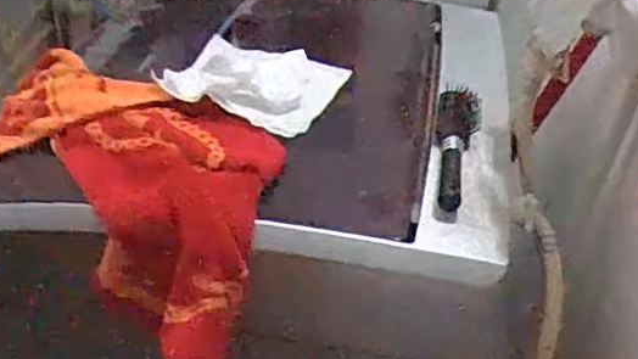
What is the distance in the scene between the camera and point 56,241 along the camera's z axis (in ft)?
2.27

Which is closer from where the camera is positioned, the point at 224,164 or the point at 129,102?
the point at 224,164

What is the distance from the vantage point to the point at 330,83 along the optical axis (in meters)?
0.87

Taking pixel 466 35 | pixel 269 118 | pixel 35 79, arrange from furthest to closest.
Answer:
pixel 466 35 > pixel 35 79 > pixel 269 118

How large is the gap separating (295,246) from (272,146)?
0.14 m

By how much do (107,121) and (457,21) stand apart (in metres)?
0.54

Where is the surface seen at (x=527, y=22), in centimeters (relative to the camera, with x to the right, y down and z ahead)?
(21.2, -16.0, 74.7)

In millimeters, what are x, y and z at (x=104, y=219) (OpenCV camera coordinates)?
(-206, 38, 699)

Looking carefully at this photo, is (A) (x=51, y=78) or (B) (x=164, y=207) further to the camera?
(A) (x=51, y=78)

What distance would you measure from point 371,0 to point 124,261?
563 mm

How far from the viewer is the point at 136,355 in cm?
69.8

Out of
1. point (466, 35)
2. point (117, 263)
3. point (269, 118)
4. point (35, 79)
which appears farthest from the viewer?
point (466, 35)

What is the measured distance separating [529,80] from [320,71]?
240mm

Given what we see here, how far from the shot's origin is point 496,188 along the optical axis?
2.514ft

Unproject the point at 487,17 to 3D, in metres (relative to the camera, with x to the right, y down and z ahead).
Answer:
(0.243, -0.233, 1.058)

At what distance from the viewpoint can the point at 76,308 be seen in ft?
2.26

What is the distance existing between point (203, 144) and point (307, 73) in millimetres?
179

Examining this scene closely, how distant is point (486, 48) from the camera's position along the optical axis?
1.09 m

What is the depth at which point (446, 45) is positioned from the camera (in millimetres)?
1085

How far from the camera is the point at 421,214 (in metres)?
0.69

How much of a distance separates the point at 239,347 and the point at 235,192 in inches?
5.74

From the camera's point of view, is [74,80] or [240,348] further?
[74,80]

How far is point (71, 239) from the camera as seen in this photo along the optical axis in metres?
0.69
